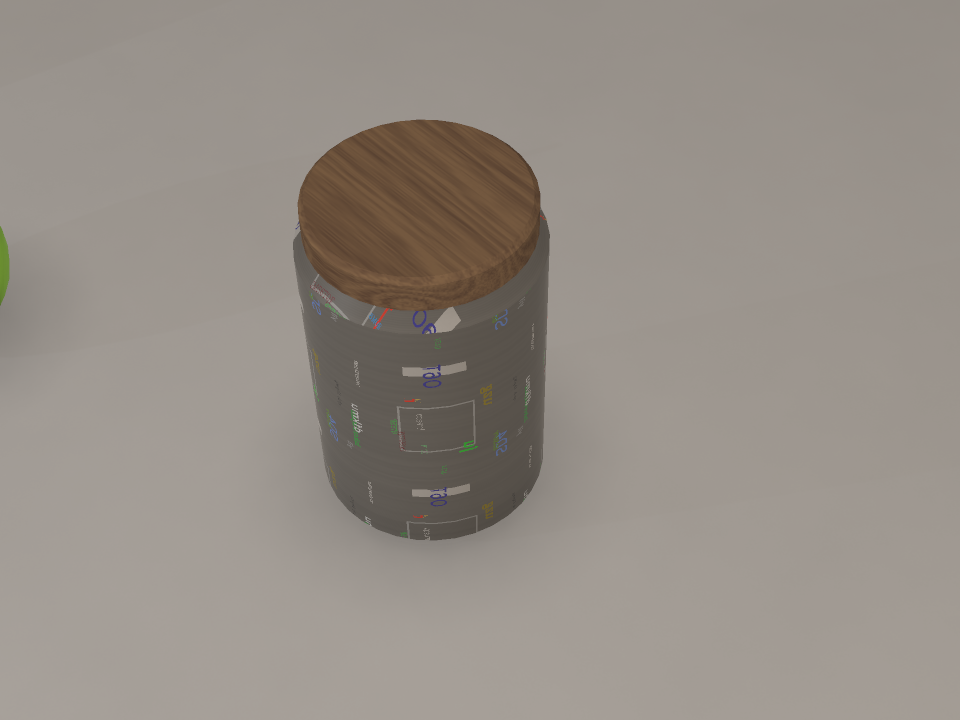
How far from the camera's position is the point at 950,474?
0.58m

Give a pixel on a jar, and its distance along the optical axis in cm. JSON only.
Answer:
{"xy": [426, 324], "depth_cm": 46.8}

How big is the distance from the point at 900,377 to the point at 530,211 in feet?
0.70

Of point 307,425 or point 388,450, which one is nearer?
point 388,450

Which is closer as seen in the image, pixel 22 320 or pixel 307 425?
pixel 307 425

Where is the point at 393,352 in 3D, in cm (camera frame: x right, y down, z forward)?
(-2.8, -0.2, 47.6)

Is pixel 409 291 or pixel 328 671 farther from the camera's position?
pixel 328 671

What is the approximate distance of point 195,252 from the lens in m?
0.67

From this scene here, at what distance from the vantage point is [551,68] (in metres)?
0.75

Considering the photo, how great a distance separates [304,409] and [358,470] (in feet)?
0.25

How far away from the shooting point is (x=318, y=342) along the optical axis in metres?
0.50

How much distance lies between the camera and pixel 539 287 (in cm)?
48.9

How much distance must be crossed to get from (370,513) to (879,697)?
19.2 cm

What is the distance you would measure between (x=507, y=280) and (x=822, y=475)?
178 mm

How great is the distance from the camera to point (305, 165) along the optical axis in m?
0.70

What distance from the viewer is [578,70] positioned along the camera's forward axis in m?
0.75

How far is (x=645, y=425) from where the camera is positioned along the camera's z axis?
1.958ft

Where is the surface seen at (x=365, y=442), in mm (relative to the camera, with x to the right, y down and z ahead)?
(-40, 29, 519)
